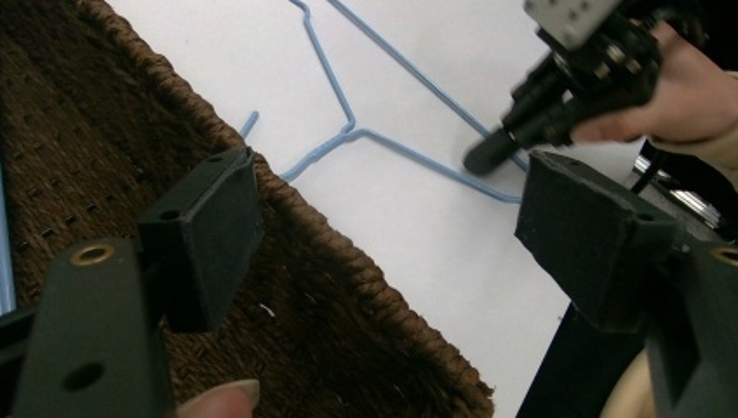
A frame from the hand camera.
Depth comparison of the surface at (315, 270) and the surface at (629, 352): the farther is the surface at (629, 352).
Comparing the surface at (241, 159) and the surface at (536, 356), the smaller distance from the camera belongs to the surface at (241, 159).
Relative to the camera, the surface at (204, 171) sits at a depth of 0.089 m.
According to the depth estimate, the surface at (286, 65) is 0.314 m from the camera.
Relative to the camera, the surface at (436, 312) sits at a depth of 0.239 m.
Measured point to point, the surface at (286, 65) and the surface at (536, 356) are 0.289 m apart.
